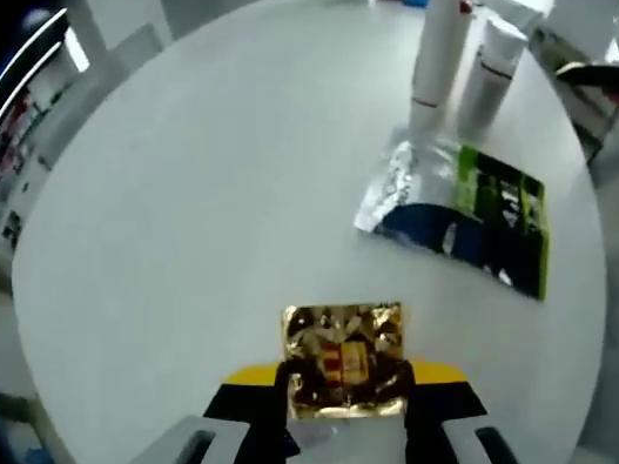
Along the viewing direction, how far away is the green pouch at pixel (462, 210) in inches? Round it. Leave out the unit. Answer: 6
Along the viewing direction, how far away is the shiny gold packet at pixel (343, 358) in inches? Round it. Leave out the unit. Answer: 5
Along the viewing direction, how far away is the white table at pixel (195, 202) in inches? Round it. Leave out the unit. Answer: 8
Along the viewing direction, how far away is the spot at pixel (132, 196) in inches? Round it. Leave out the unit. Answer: 9
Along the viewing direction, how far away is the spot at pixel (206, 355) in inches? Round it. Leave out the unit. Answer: 6
